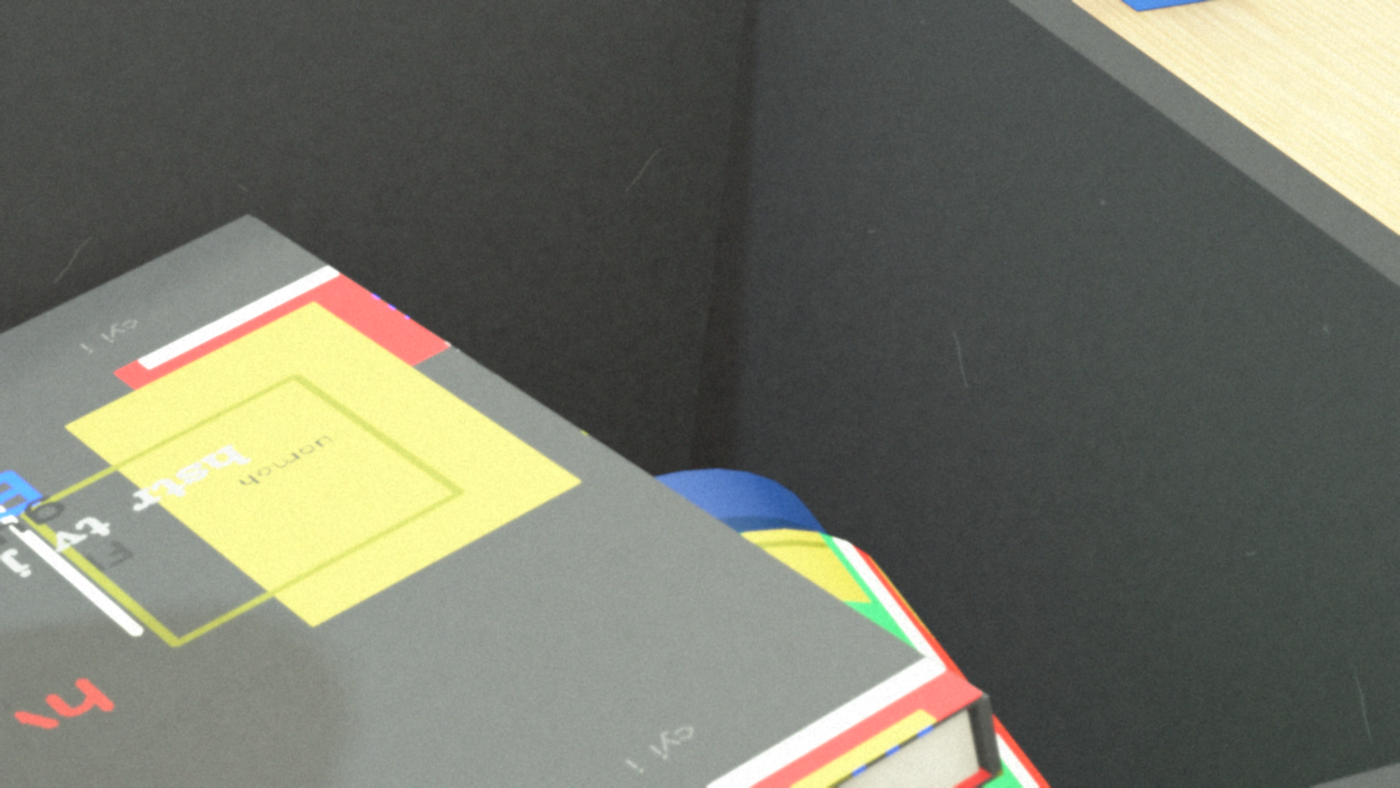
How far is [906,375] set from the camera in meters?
0.682

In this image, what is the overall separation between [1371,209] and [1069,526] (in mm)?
2130

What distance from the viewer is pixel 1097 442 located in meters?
0.633

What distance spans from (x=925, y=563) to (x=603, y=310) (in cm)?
8.5

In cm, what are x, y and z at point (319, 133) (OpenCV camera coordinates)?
(-6.7, -4.6, 67.5)

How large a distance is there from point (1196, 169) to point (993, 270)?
6.3cm

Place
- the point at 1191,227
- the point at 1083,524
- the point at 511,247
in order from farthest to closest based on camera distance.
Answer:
the point at 511,247, the point at 1083,524, the point at 1191,227

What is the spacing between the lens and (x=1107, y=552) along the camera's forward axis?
63.6 cm

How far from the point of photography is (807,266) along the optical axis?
0.706 metres

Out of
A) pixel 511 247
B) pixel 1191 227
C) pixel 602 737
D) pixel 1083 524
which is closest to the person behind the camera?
pixel 602 737

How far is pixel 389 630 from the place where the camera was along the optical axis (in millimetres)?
531

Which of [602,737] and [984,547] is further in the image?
[984,547]

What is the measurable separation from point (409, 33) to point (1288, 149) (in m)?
2.182

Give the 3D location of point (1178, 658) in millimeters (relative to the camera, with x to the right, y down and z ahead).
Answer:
(78, 43, 624)

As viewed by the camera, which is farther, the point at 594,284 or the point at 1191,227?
the point at 594,284

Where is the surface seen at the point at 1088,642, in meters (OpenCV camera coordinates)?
(0.065, 0.042, 0.646)

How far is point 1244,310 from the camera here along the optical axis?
59.3 cm

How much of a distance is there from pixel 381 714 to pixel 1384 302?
16.1cm

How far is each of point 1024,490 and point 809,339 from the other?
0.070 meters

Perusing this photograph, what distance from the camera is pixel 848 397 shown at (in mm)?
701

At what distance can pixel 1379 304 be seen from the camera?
1.851 ft

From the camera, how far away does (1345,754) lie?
589mm

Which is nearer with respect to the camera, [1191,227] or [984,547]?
[1191,227]
